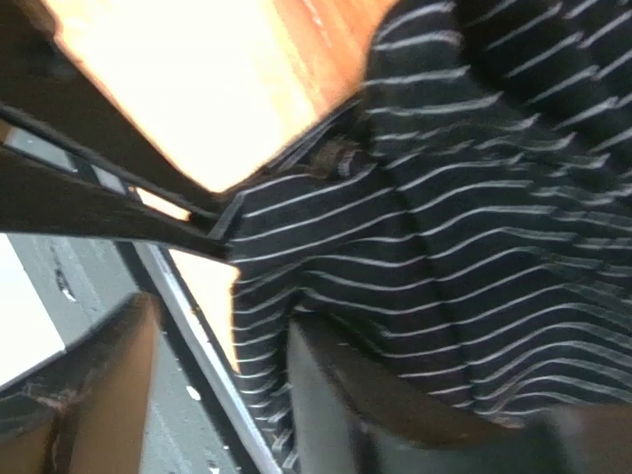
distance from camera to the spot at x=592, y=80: 10.3 centimetres
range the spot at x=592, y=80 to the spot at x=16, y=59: 9.6 centimetres
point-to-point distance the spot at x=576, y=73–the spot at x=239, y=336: 8.9 centimetres
